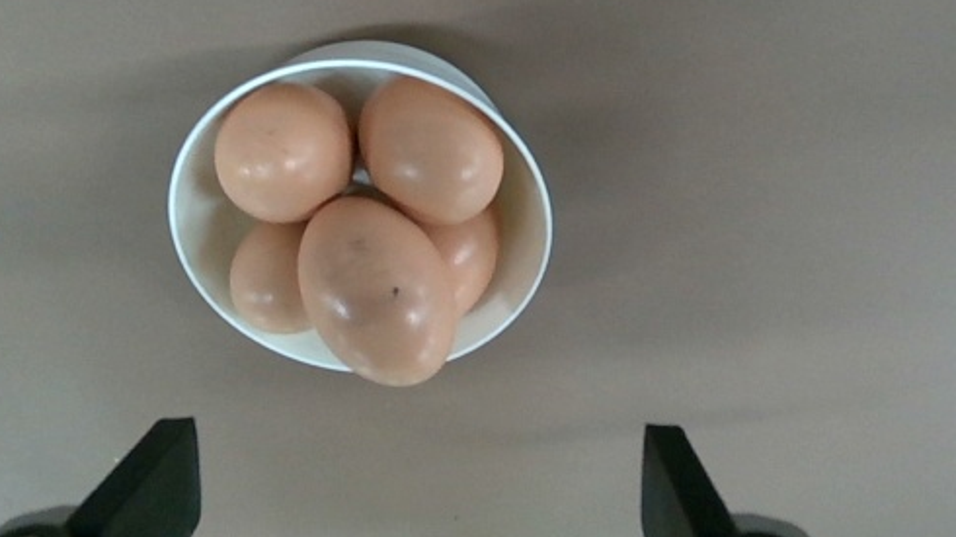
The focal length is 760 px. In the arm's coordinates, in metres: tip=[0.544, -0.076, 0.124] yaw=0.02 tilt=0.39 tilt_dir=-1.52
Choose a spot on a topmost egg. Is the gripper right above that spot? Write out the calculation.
Topmost egg: pixel (430, 151)
Spot straight below the gripper: (433, 274)
Error right in the image ≈ 0.000 m
Error up in the image ≈ 0.030 m
Image right, in the arm's axes = (cos(yaw), sin(yaw)) = (cos(0.02), sin(0.02)) = (1.000, 0.020)
Image up, in the arm's axes = (-sin(yaw), cos(yaw)) = (-0.020, 1.000)
Move = error right × image right + error up × image up = 0.000 × (1.000, 0.020) + 0.030 × (-0.020, 1.000) = (-0.001, 0.030) m
New position = tip + move = (0.544, -0.076) + (-0.001, 0.030) = (0.543, -0.046) m
Length of the move = √((-0.001)² + 0.030²) = 0.030 m
Lined up (within 0.02 m)? 0.030 ≥ 0.02, so no
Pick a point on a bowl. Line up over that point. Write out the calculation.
Bowl: pixel (521, 202)
Spot straight below the gripper: (433, 274)
Error right in the image ≈ 0.027 m
Error up in the image ≈ 0.001 m
Image right, in the arm's axes = (cos(yaw), sin(yaw)) = (cos(0.02), sin(0.02)) = (1.000, 0.020)
Image up, in the arm's axes = (-sin(yaw), cos(yaw)) = (-0.020, 1.000)
Move = error right × image right + error up × image up = 0.027 × (1.000, 0.020) + 0.001 × (-0.020, 1.000) = (0.027, 0.002) m
New position = tip + move = (0.544, -0.076) + (0.027, 0.002) = (0.571, -0.074) m
Length of the move = √(0.027² + 0.002²) = 0.027 m
Lined up already (within 0.02 m)? 0.027 ≥ 0.02, so no
